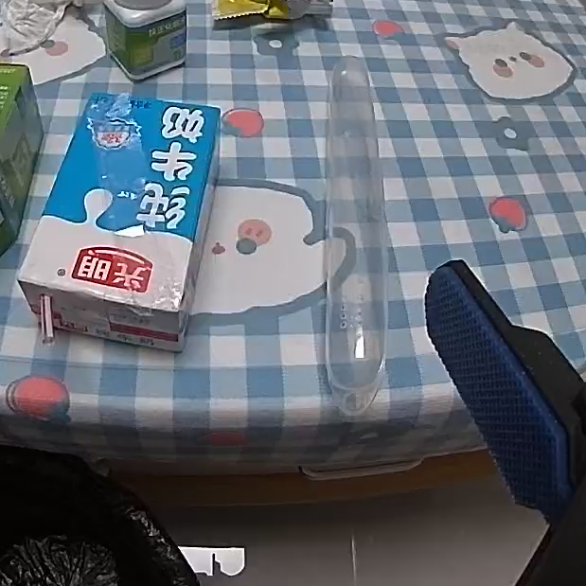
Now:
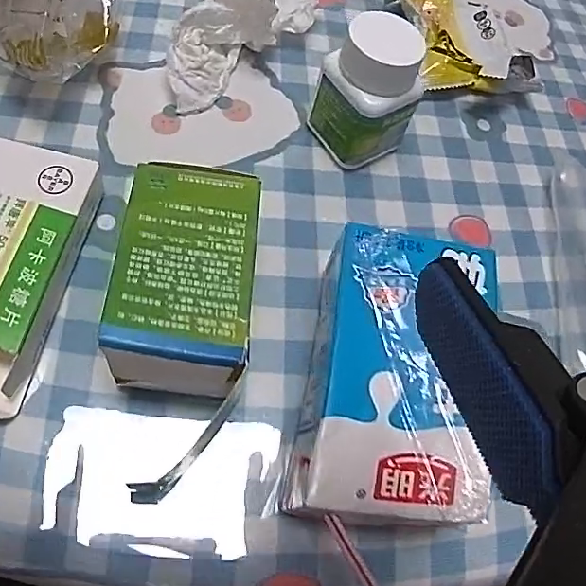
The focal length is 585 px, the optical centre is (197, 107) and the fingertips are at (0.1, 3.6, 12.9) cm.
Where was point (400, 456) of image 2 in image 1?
[100, 248]
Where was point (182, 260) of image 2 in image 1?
out of view
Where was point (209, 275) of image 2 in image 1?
out of view
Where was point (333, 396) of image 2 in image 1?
[53, 202]
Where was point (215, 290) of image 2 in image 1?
out of view
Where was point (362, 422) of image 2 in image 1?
[72, 222]
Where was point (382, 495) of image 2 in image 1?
[80, 275]
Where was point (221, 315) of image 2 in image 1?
out of view
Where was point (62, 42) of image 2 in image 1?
out of view
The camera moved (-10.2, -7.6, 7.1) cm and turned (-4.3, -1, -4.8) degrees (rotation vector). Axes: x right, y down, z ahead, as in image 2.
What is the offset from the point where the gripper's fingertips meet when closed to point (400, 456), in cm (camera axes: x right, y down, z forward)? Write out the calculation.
In image 1: (100, 248)
Lens distortion: too large to triangulate
Depth by eye ≈ 15.4 cm
Right of the camera ≈ 6.5 cm
Down from the camera ≈ 11.1 cm
From the fingertips = (right, down, depth) - fingertips = (6.5, 11.1, 15.4) - (0.1, 3.6, 12.9) = (6.4, 7.5, 2.5) cm
Would the fingertips close on that exact spot? no
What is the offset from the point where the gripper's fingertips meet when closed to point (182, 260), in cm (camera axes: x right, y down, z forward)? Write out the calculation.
In image 1: out of view, so can't triangulate
Depth by eye ≈ 19.1 cm
Right of the camera = (x - centre x) * depth / focal length = (182 - 197) * 19.1 / 585 = -0.5 cm
Down from the camera = (y - centre y) * depth / focal length = (260 - 107) * 19.1 / 585 = 5.0 cm
From the fingertips = (right, down, depth) - fingertips = (-0.5, 5.0, 19.1) - (0.1, 3.6, 12.9) = (-0.6, 1.4, 6.2) cm
Would the fingertips close on that exact spot? no
